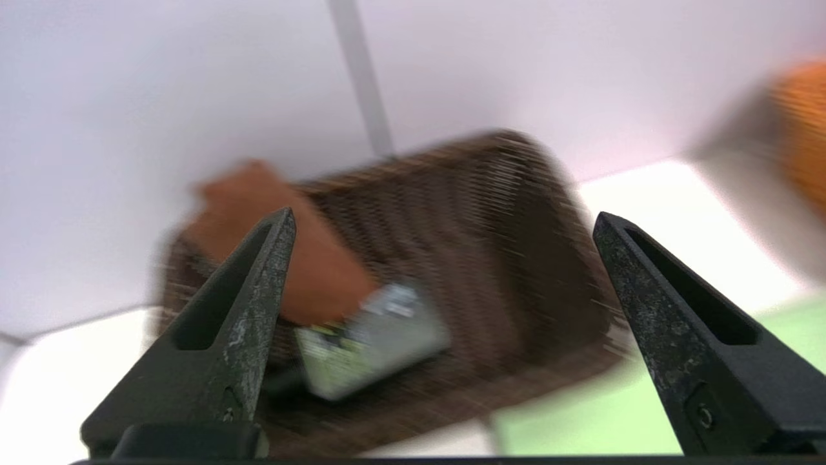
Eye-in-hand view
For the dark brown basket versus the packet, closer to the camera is the packet.
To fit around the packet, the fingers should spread 5.2 centimetres.
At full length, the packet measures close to 10.9 centimetres.
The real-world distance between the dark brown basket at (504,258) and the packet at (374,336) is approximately 13.3 centimetres.
